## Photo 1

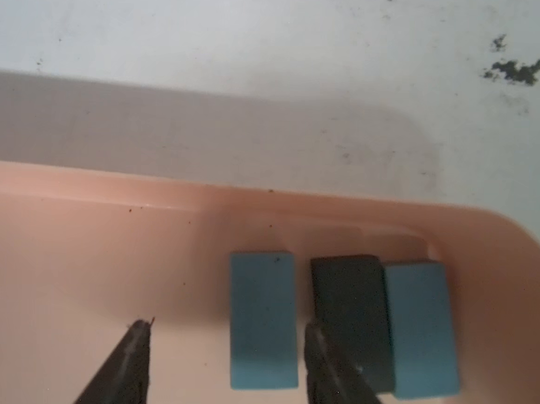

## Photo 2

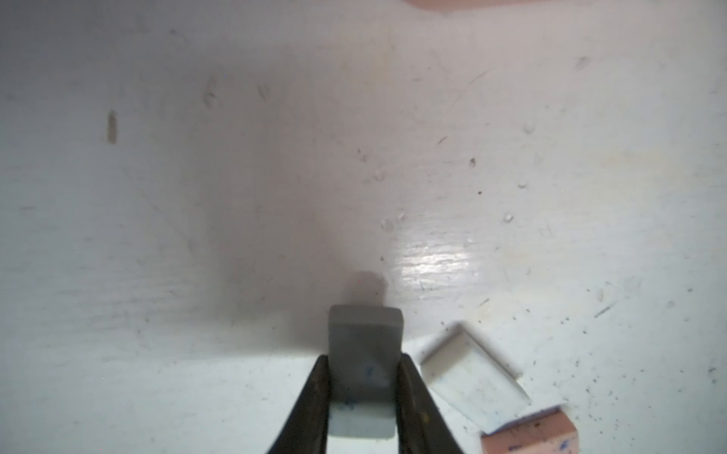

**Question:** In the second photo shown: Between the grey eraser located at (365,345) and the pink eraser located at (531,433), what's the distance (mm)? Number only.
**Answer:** 110

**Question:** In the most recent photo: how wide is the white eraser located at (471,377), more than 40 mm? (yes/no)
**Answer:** No

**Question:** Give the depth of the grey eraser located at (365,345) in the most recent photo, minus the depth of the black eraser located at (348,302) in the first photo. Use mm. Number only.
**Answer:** -33

